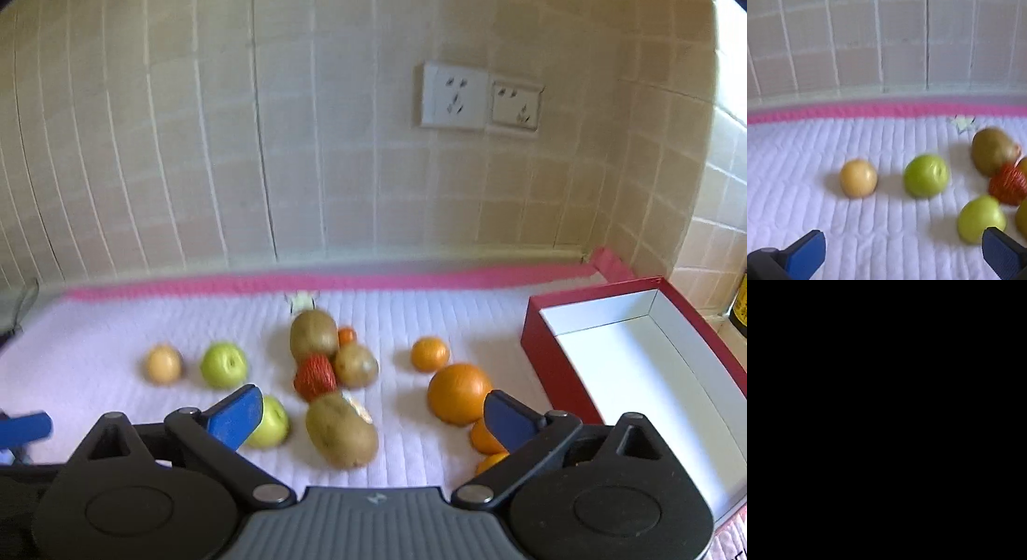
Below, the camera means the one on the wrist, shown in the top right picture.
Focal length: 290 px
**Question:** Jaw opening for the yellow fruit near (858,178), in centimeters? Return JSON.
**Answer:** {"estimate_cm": 4}

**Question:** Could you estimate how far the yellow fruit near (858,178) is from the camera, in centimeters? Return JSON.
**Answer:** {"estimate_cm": 32}

